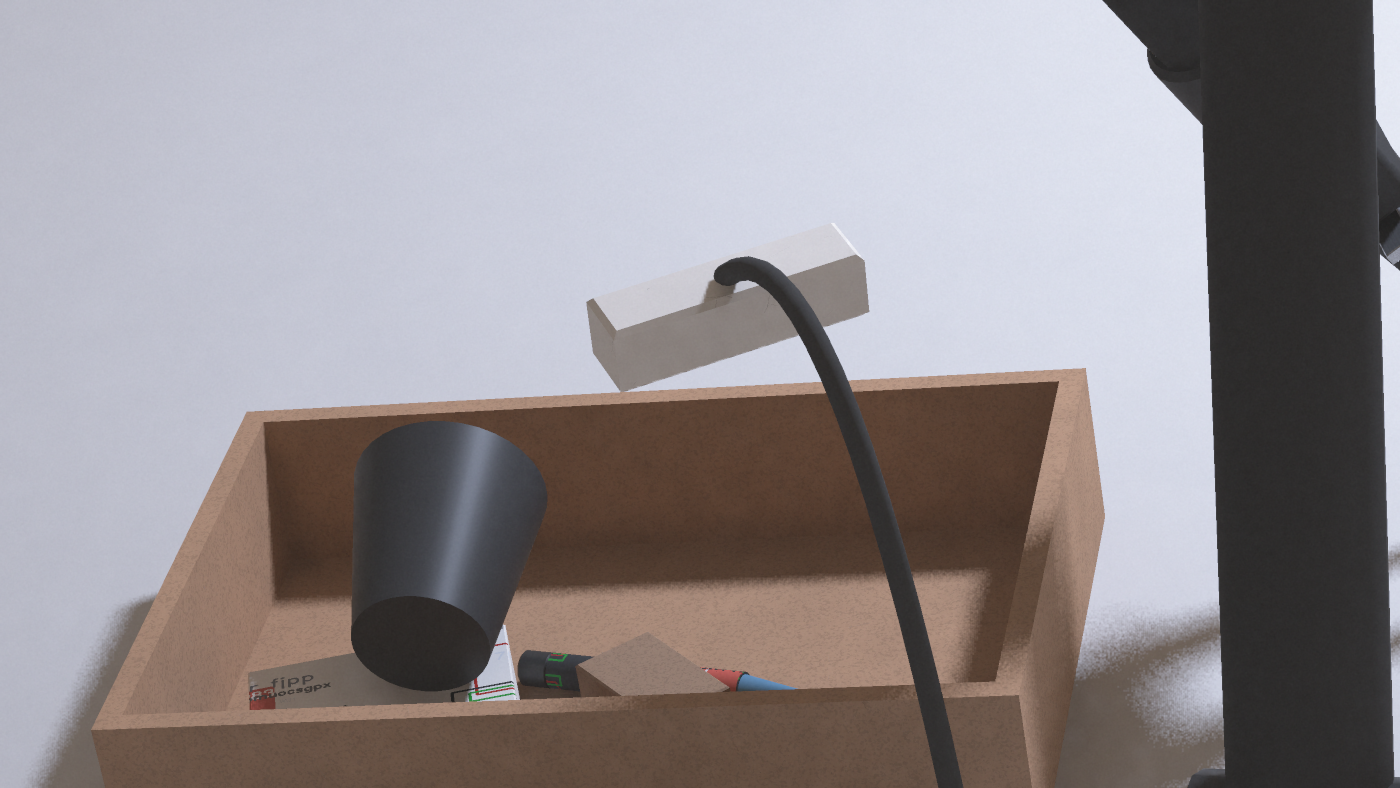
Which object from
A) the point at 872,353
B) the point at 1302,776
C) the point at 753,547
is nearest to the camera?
the point at 1302,776

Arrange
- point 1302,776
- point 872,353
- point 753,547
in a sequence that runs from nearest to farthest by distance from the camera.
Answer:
point 1302,776, point 753,547, point 872,353

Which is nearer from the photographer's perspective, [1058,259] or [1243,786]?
[1243,786]

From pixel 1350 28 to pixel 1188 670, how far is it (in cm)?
46.7

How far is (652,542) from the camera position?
7.356 feet

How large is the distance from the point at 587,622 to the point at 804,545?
10.5cm

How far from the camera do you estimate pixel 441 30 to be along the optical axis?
9.122 ft

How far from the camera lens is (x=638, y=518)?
7.340ft

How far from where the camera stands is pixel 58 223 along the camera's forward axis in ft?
8.651

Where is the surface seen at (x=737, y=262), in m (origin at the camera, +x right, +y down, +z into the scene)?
(0.012, -0.043, 1.635)

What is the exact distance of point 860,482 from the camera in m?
1.575

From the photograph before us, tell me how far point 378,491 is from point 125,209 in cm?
58.9

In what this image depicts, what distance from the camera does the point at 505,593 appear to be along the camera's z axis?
2.079m

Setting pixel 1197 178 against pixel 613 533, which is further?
pixel 1197 178

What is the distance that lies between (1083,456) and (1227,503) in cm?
42.1

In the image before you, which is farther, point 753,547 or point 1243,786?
point 753,547

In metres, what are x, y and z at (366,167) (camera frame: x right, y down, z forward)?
(-0.175, -0.119, 2.640)

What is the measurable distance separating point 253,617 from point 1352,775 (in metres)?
0.639

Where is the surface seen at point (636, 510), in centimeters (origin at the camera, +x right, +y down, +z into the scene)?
(-2.8, 5.2, 223.5)

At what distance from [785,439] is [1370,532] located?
516 millimetres

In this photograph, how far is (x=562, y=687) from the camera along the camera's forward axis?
7.015 feet

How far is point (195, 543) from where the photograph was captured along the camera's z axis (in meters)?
2.157

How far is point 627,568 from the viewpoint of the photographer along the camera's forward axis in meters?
2.226
